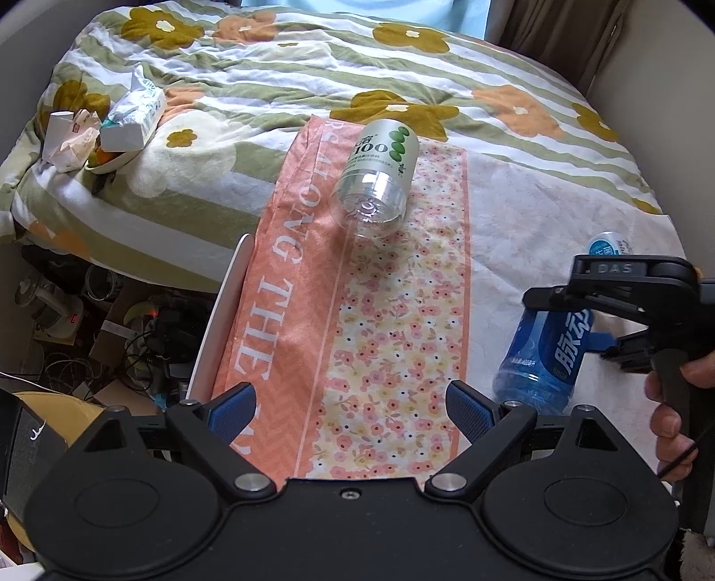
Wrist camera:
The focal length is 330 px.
How much distance lies between the floral quilt at (277, 58) and the tissue pack at (134, 114), point to point? (in cm) Answer in JSON. Answer: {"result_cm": 48.5}
How much distance lies between the spot at (544, 340) and the spot at (536, 521), point to point? (in cm) Answer in JSON. Answer: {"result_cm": 18.3}
How much distance lies between the spot at (558, 439) and the spot at (323, 205), point to point? (in cm) Answer in JSON. Answer: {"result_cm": 26.9}
